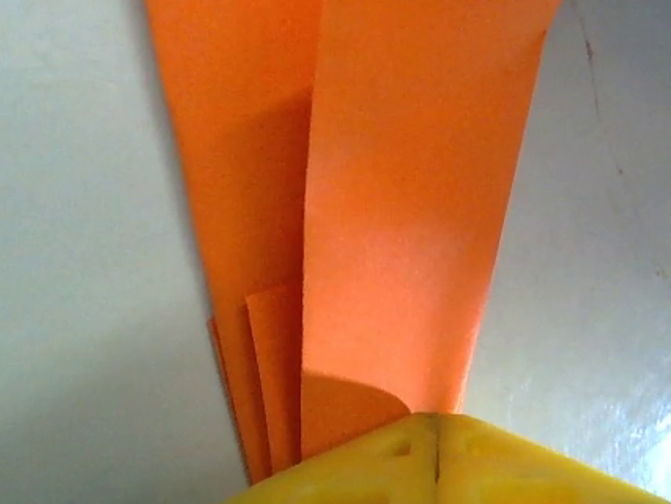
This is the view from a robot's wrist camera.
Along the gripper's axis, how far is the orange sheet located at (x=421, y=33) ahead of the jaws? around 2.1 cm
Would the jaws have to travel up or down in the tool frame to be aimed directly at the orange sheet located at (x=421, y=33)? up
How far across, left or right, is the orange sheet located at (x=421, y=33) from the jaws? left: 0.3 cm
